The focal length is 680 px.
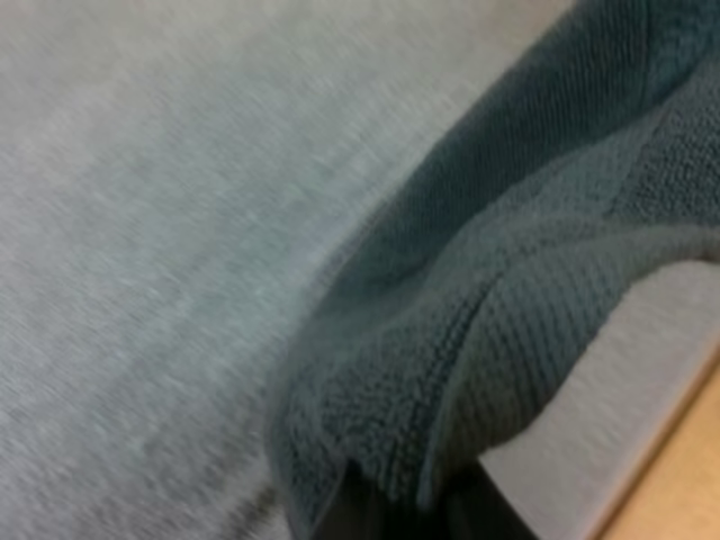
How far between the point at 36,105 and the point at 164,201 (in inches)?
3.57

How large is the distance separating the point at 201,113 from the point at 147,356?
14.3 centimetres

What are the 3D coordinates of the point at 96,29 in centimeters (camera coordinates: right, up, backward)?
(-16.3, 14.8, -40.3)

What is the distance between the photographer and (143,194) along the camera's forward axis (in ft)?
1.259

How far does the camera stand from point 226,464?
1.167 ft

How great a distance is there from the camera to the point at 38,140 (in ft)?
1.256

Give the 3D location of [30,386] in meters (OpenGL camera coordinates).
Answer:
(-0.175, -0.053, -0.352)

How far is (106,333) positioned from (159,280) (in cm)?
3.8

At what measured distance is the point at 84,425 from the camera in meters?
0.351

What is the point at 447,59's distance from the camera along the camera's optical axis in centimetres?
43.0

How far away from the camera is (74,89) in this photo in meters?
0.393

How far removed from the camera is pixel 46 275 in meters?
0.366

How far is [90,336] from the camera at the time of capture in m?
0.361

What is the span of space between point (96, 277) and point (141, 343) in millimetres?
44

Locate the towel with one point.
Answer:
(506,326)
